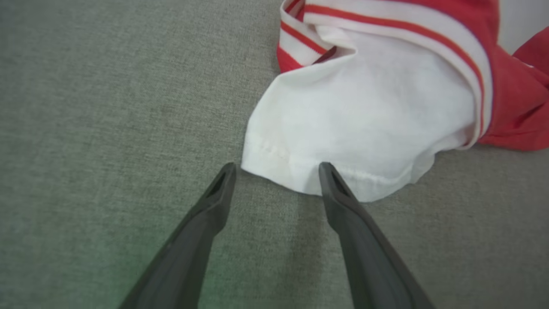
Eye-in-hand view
Prompt: How big is the depth gap between point (361,69) and point (96,187) in centimetres? Roughly is fine. Just the number.
Response: 2

Prompt: Estimate the distance from the camera to point (255,107). Measure in centimetres. Roughly is fine. Just the number.
Response: 11

Prompt: Point (489,265) — depth in centimetres? Roughly is fine. Just the number.
Response: 11

Prompt: At what distance from the camera does point (95,236) appear in centimetres? Roughly is fine. Just the number.
Response: 8

Prompt: Range to point (147,202) in centimetres? Roughly is fine. Just the number.
Response: 9

Prompt: Distance of point (112,170) from the lens in centimetres? Roughly is fine. Just the number.
Response: 9

